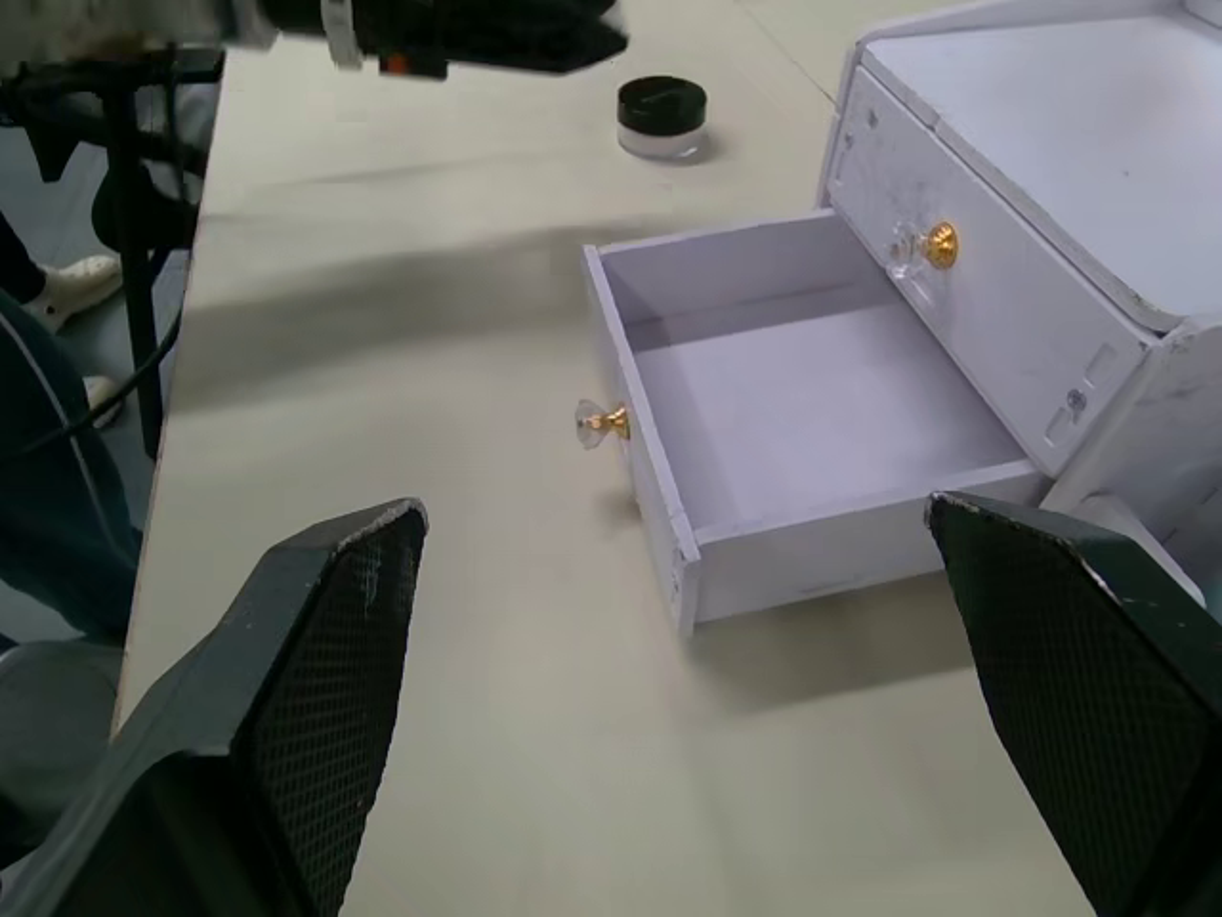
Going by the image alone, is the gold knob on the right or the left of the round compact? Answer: Right
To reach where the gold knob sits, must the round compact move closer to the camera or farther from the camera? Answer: Closer
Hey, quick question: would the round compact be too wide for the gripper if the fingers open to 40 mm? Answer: Yep
